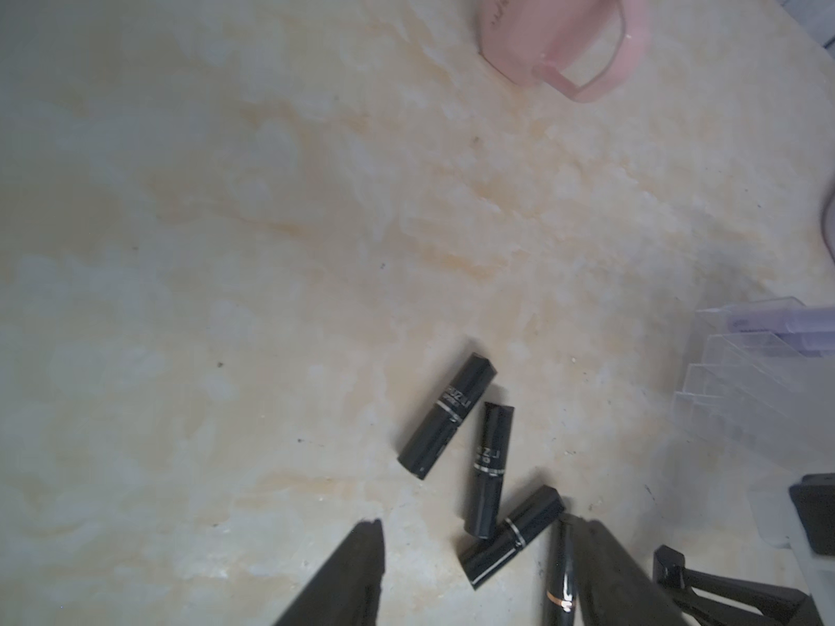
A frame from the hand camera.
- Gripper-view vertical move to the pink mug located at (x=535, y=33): Up
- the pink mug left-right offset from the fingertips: Right 0.036 metres
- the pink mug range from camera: 0.190 metres
